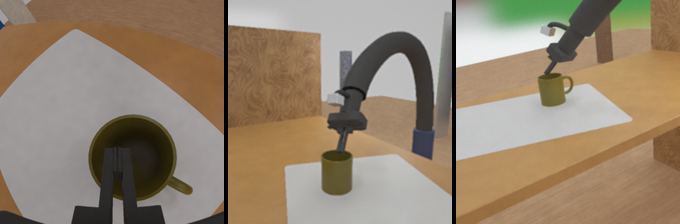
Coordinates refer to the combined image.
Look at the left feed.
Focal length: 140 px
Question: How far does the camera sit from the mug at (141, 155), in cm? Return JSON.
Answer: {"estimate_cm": 18.2}

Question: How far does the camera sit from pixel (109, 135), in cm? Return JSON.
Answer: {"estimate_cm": 14.7}

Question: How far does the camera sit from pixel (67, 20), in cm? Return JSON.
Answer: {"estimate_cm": 151.4}

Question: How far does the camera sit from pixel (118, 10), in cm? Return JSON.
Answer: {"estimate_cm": 137.0}

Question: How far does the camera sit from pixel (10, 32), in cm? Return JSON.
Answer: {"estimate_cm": 49.2}

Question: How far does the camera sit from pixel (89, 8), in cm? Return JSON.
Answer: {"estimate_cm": 153.6}

